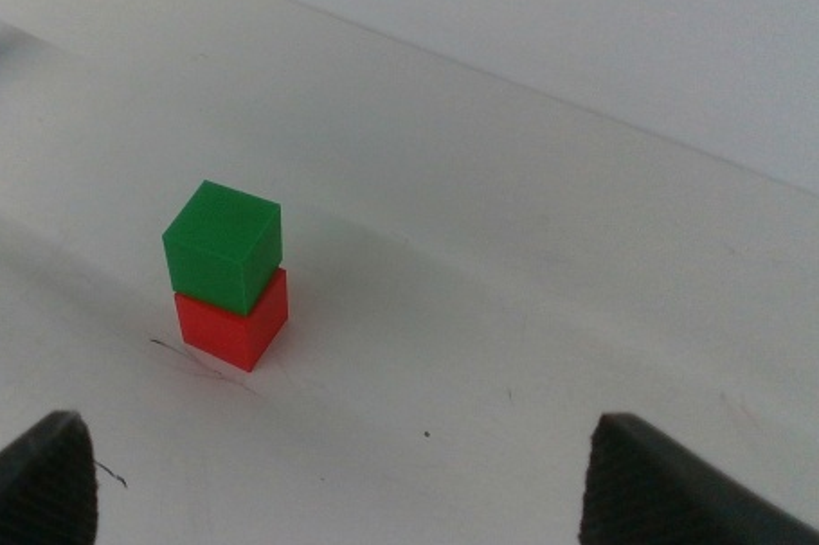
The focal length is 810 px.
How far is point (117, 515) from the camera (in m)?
0.455
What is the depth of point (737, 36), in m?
0.580
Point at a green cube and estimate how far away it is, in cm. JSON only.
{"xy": [222, 234], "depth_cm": 45.1}
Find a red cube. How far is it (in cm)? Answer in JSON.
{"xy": [225, 333], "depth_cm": 49.5}
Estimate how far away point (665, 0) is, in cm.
59.2
